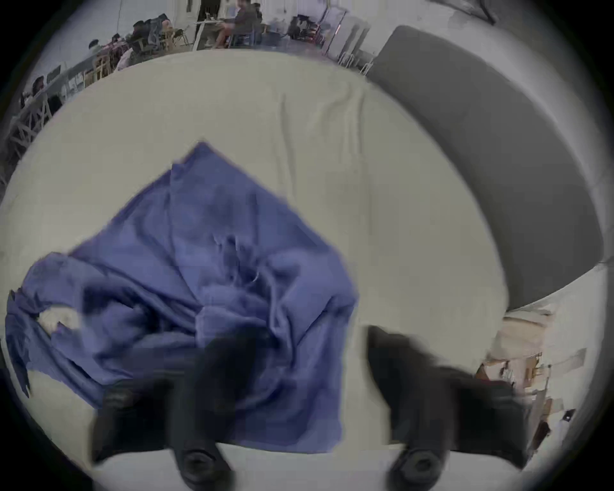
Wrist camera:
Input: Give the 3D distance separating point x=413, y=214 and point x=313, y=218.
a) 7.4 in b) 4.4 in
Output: a
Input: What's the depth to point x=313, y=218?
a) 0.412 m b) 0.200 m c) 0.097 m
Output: b
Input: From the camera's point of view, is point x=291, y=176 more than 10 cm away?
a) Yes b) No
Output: a
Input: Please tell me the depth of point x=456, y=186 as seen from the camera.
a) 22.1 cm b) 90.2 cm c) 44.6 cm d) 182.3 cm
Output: c
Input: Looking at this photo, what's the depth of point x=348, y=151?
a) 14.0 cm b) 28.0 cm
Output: b
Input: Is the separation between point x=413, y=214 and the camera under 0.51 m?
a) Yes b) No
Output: a
